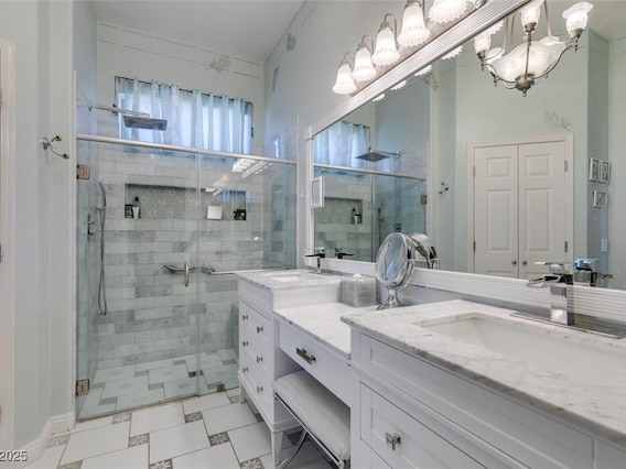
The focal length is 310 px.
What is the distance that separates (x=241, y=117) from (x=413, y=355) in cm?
319

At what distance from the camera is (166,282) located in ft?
9.07

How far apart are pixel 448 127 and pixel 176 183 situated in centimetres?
230

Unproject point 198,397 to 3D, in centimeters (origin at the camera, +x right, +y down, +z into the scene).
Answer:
(-80, 115, 222)

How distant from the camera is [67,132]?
6.10 feet

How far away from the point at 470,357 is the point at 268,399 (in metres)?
1.27

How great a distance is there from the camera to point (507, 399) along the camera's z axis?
536 mm

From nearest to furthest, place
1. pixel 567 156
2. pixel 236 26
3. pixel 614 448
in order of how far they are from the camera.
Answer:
pixel 614 448
pixel 567 156
pixel 236 26

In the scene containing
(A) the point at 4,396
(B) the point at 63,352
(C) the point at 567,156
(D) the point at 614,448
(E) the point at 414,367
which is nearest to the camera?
(D) the point at 614,448

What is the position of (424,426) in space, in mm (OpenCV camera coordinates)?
(254, 436, 710)

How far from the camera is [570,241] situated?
919mm

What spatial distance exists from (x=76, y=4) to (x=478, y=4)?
2.30 meters

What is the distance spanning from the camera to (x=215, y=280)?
2.75m

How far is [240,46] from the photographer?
316 cm

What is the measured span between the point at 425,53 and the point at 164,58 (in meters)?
2.73

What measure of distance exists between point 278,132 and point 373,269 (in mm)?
1852

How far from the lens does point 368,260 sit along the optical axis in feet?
6.00

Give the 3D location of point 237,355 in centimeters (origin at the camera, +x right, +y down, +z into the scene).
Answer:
(-59, 95, 248)

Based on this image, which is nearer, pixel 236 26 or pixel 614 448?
pixel 614 448

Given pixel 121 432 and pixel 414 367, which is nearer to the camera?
pixel 414 367

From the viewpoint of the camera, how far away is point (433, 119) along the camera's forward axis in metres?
1.38

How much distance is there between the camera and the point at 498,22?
1.06m

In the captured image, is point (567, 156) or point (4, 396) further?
point (4, 396)
